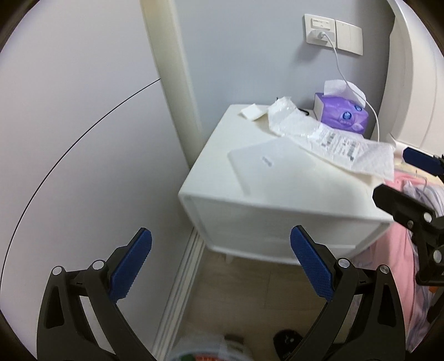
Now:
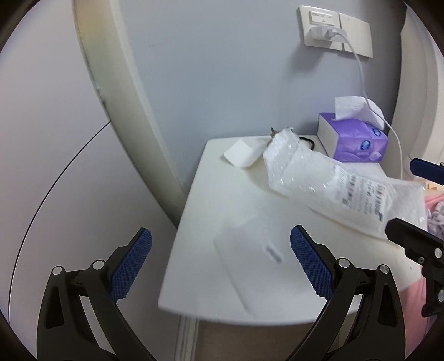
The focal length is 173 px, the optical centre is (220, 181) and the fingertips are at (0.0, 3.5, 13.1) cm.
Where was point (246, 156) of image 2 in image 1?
[256, 114]
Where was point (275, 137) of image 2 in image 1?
[277, 101]
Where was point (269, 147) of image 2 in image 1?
[272, 106]
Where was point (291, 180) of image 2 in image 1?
[285, 127]
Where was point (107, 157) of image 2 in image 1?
[153, 105]
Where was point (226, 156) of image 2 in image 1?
[242, 112]
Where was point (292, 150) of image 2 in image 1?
[289, 111]
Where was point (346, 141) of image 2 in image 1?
[330, 110]
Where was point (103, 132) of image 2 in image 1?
[154, 85]
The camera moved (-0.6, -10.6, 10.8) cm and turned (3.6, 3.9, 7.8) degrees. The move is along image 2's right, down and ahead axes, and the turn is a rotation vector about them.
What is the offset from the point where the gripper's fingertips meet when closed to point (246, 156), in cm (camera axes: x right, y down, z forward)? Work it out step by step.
Match in image 1: (256, 114)
Lens distortion: too large to triangulate
Depth ≈ 31.0 cm
Right of the camera = (x − centre x) × depth / focal length = (246 − 220) × 31.0 / 173 = 4.7 cm
Down from the camera = (y − centre y) × depth / focal length = (156 − 181) × 31.0 / 173 = -4.5 cm
From the fingertips = (right, down, depth) − fingertips = (4.7, -4.5, 31.0) − (0.0, 3.5, 13.1) = (4.7, -8.0, 17.9) cm
Between the fingers? no
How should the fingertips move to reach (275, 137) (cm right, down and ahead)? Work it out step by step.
Match in image 1: (277, 101)
Lens distortion: too large to triangulate
Depth ≈ 25.5 cm
Right of the camera ≈ 8.7 cm
Down from the camera ≈ -6.9 cm
From the fingertips = (right, down, depth) − fingertips = (8.7, -6.9, 25.5) − (0.0, 3.5, 13.1) = (8.7, -10.4, 12.4) cm
Between the fingers? no
